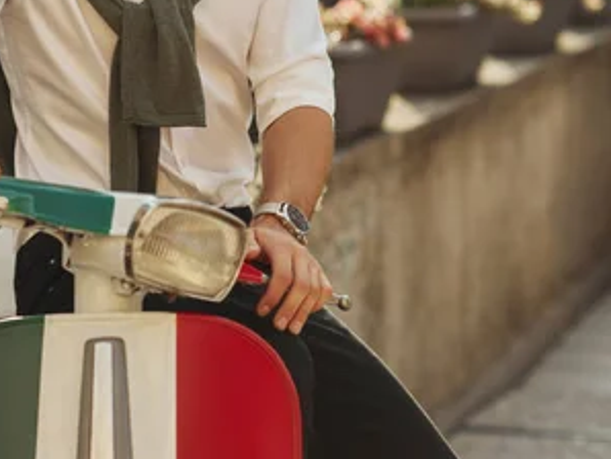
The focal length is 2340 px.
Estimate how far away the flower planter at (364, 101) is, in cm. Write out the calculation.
Edges: (344, 44), (344, 147)
Actual size ≈ 22.8 cm
Size in pixels = 147 - 44 = 103 px
Distance from the camera = focal length × actual size / size in pixels = 2340 × 22.8 / 103 = 518.0 cm
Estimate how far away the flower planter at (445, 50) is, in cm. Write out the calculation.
Edges: (403, 51), (487, 51)
Actual size ≈ 22.5 cm
Size in pixels = 487 - 403 = 84 px
Distance from the camera = focal length × actual size / size in pixels = 2340 × 22.5 / 84 = 626.8 cm
